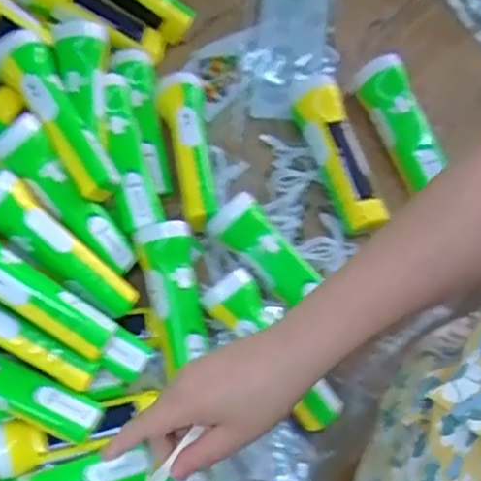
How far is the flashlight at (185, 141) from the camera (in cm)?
72.0
